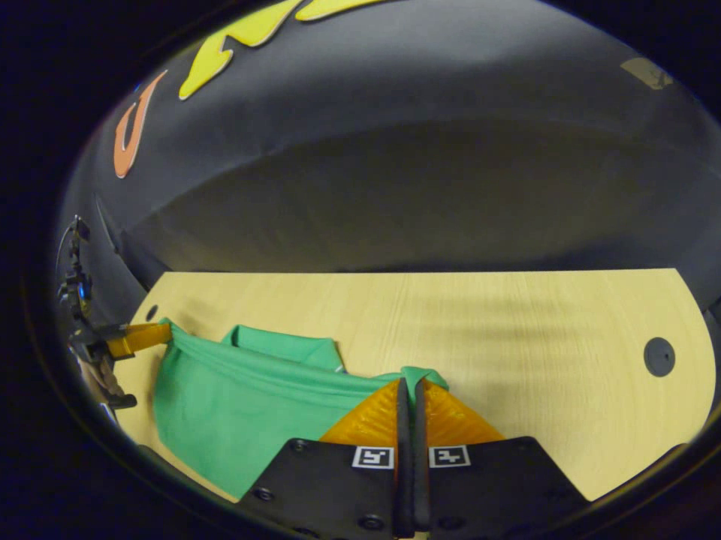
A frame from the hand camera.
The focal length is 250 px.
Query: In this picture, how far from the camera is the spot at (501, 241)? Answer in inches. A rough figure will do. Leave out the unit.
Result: 8
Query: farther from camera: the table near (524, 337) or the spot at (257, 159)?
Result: spot at (257, 159)
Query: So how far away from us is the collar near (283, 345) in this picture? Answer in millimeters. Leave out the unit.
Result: 233
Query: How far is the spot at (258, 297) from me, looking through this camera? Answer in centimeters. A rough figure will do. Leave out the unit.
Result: 32
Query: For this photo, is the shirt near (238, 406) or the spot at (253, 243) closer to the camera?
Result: shirt near (238, 406)
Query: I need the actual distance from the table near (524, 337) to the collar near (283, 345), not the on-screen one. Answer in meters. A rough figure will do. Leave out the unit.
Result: 0.23
